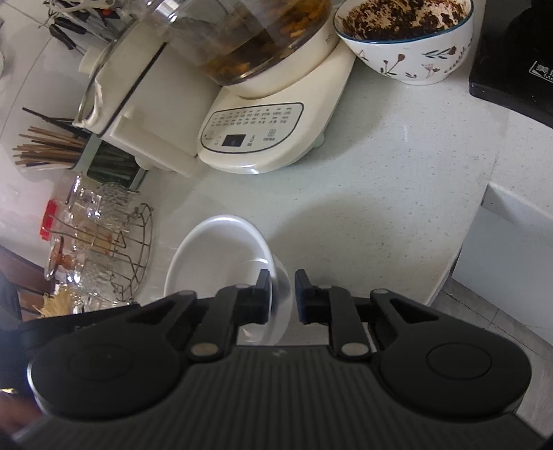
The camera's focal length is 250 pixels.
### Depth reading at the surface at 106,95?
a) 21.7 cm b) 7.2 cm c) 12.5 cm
a)

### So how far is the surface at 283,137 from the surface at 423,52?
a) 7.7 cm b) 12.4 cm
b)

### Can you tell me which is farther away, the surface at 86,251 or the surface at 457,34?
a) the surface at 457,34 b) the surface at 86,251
b)

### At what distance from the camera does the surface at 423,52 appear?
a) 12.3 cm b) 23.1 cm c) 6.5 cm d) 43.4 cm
a)

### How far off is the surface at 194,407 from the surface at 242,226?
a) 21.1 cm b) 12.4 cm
b)

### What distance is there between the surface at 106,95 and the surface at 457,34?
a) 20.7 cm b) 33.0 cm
b)

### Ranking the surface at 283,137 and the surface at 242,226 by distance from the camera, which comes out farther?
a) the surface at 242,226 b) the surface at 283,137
b)

